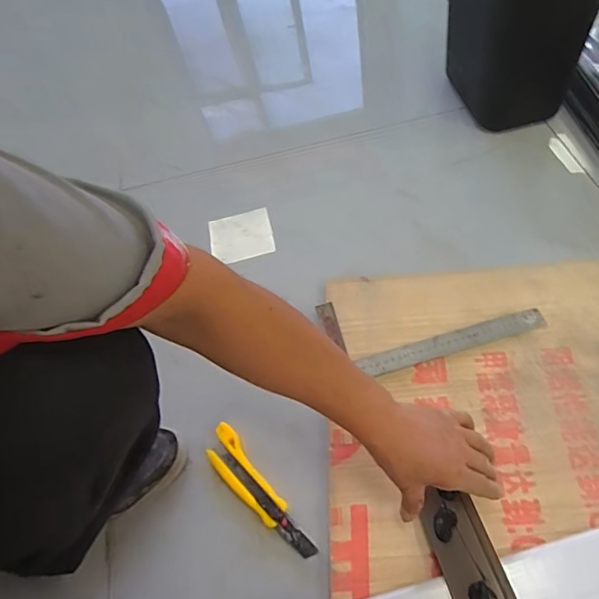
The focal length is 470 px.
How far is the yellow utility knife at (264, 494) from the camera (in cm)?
54.2
